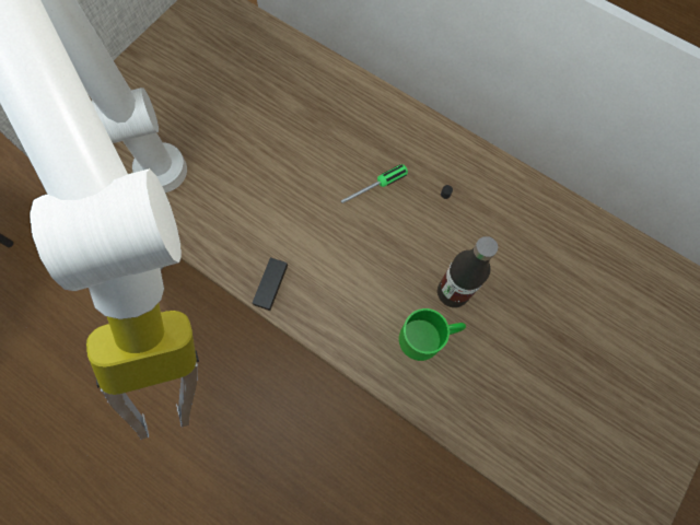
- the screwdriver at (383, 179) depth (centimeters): 99.2
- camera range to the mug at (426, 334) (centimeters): 91.6
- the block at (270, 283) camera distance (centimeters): 92.7
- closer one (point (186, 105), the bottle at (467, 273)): bottle at (467, 273)
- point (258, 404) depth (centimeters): 165.7
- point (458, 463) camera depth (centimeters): 160.9
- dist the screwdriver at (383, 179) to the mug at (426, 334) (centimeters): 30.2
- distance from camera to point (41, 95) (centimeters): 35.2
